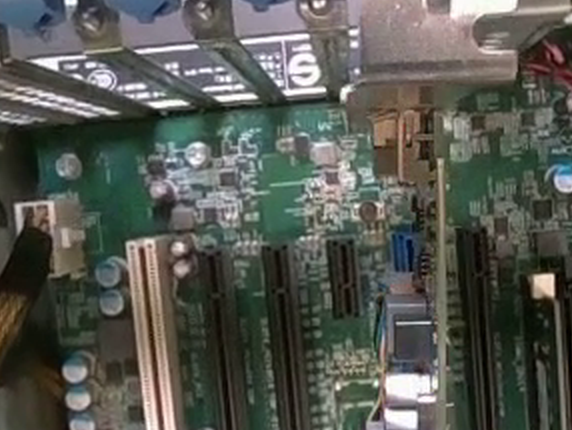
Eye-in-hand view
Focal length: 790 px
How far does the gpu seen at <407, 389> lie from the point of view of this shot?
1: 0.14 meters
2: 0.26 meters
1
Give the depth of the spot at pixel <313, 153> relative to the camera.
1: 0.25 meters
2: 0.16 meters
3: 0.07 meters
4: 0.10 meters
1
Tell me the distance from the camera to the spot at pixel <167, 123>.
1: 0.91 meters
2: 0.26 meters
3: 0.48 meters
2
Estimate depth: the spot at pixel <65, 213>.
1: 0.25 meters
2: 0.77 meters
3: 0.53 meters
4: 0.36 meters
1
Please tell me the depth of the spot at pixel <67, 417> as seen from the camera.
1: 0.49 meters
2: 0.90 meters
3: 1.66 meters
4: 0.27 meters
4
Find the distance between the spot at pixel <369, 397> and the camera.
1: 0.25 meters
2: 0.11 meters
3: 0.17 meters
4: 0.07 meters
1
